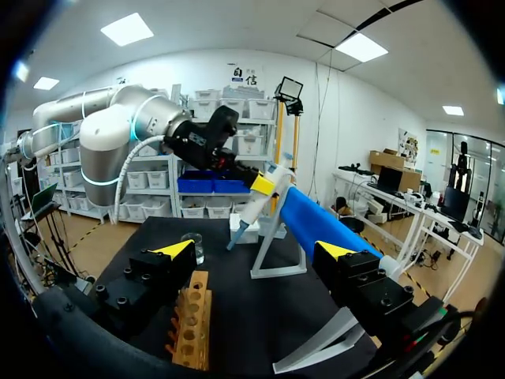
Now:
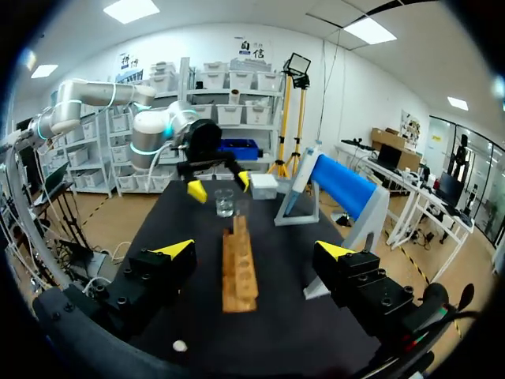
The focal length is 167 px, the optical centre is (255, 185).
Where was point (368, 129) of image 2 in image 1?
[365, 153]
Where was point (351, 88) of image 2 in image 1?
[346, 111]
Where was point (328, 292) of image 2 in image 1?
[307, 365]
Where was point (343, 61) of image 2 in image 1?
[337, 83]
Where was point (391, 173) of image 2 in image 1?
[393, 197]
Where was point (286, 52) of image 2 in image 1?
[278, 77]
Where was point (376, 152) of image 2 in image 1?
[376, 176]
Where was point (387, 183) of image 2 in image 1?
[388, 207]
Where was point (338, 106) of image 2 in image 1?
[334, 131]
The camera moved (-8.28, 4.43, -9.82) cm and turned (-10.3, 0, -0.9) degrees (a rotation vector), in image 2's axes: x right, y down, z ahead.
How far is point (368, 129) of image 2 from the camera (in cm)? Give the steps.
In image 1: (365, 153)
Lens distortion: too large to triangulate
Depth ≈ 263.4 cm
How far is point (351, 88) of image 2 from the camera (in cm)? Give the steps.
In image 1: (346, 111)
Lens distortion: too large to triangulate
Depth ≈ 225.3 cm
